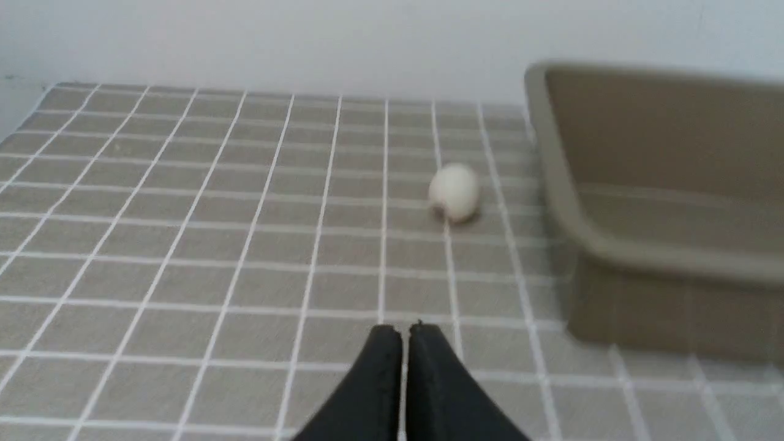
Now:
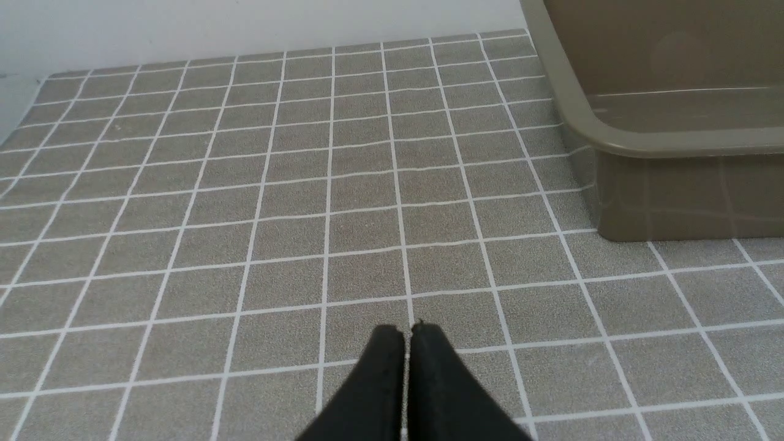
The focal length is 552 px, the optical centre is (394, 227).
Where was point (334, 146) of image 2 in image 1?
[328, 198]
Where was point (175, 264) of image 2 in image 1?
[153, 300]
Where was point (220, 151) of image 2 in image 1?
[216, 186]
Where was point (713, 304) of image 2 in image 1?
[667, 416]
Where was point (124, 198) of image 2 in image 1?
[111, 221]
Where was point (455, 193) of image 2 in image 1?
[438, 265]
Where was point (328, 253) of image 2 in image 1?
[306, 310]
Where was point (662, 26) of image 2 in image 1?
[652, 134]
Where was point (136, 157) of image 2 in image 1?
[131, 180]
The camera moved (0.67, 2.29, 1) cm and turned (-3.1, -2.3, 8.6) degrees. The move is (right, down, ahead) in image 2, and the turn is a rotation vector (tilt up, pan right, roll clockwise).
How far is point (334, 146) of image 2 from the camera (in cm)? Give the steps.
In image 1: (328, 198)
Lens distortion: small
With the camera's turn undone = (328, 198) rotated by (3.1, 2.3, -8.6) degrees = (344, 177)
Parallax in y = 177 − 146 = 31 px
Pixels from centre = 177 − 227 = -50 px
Depth = (focal length × move down − pixels from centre × move ahead) / parallax = (552 × 2.29 − (-50) × 1) / 31 = (1264.08 − (-50)) / 31 = 1314.08 / 31 = 42.4 cm
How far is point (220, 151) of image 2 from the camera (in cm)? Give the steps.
In image 1: (216, 186)
Lens distortion: small
With the camera's turn undone = (216, 186) rotated by (3.1, 2.3, -8.6) degrees = (233, 182)
Parallax in y = 182 − 151 = 31 px
Pixels from centre = 182 − 227 = -45 px
Depth = (focal length × move down − pixels from centre × move ahead) / parallax = (552 × 2.29 − (-45) × 1) / 31 = (1264.08 − (-45)) / 31 = 1309.08 / 31 = 42.2 cm
